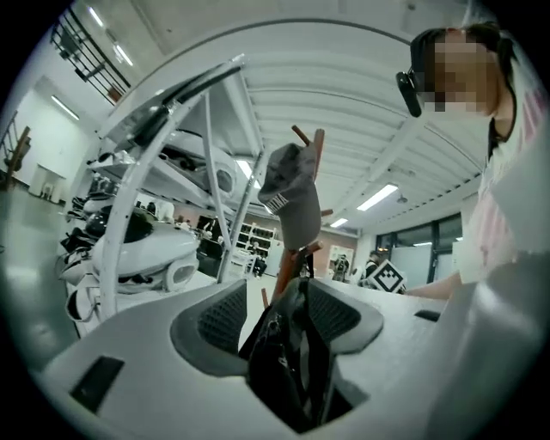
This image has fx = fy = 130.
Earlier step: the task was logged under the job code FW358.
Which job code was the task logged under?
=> Job code FW358
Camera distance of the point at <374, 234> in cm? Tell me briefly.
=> Depth: 413 cm.
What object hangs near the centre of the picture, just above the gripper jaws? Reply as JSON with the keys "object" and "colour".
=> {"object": "cap", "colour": "grey"}
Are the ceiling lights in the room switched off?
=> No, the ceiling lights are on.
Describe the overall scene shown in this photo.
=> A fisheye view shows a large, bright indoor space with a white ribbed ceiling and strip lights. Metal shelving loaded with white and dark equipment stands on the left, and a person with a blurred face is on the right. Dark gripper jaws reach in from the bottom of the frame.
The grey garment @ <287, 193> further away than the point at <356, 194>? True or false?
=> False
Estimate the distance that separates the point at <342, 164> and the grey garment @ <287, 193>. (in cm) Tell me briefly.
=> ~226 cm
